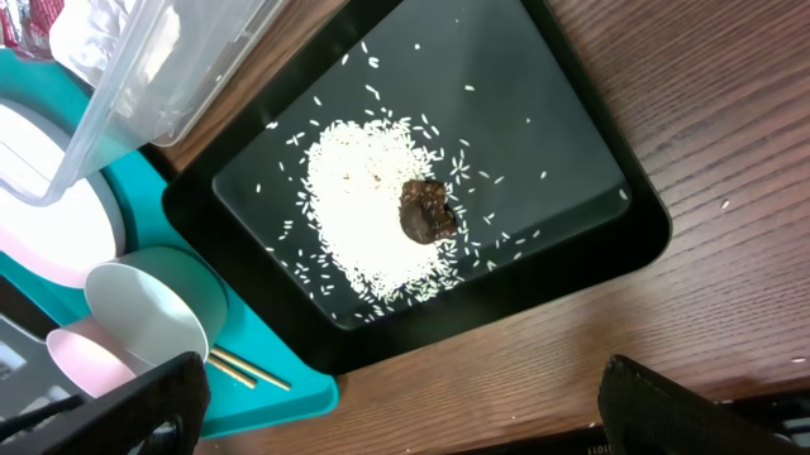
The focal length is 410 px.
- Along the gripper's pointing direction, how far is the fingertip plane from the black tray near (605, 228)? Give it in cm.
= 14.8
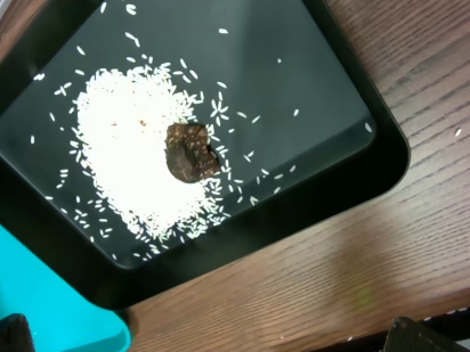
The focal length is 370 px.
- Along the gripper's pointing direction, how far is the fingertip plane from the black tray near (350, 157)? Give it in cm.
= 15.9
